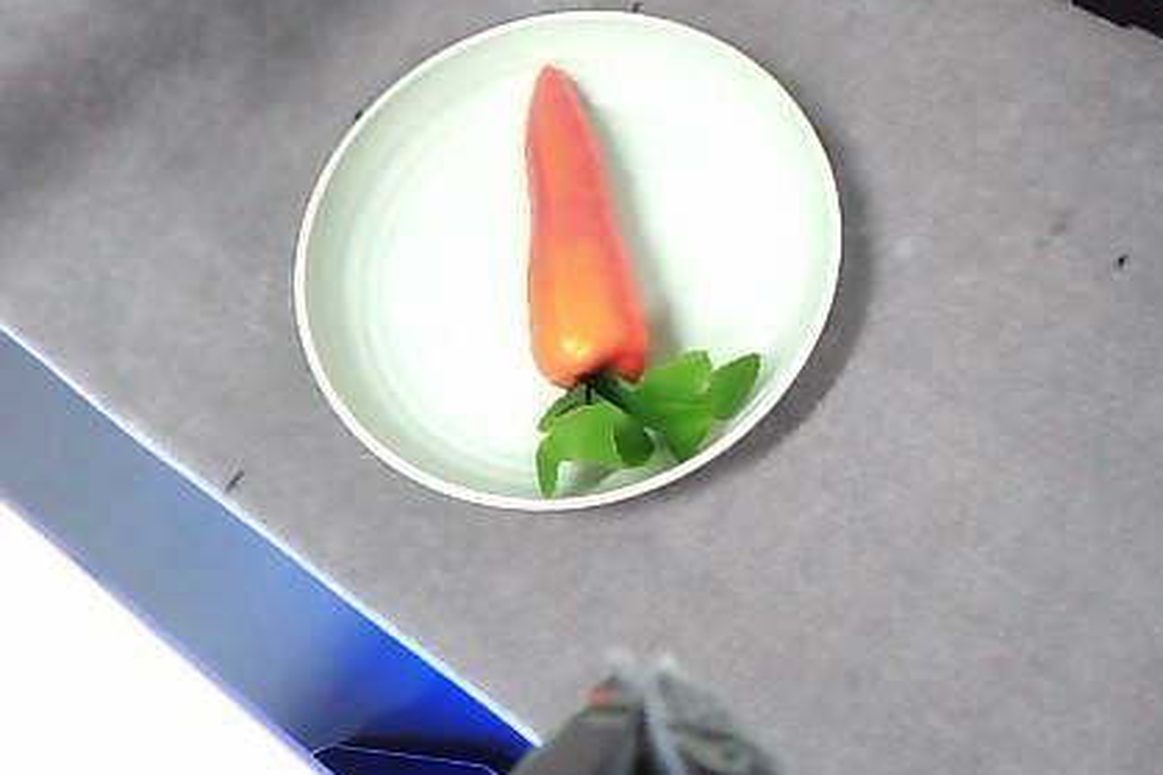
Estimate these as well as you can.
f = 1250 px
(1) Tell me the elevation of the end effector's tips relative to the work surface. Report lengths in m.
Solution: 0.279m
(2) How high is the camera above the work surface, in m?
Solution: 0.413m
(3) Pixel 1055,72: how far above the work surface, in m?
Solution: 0.000m
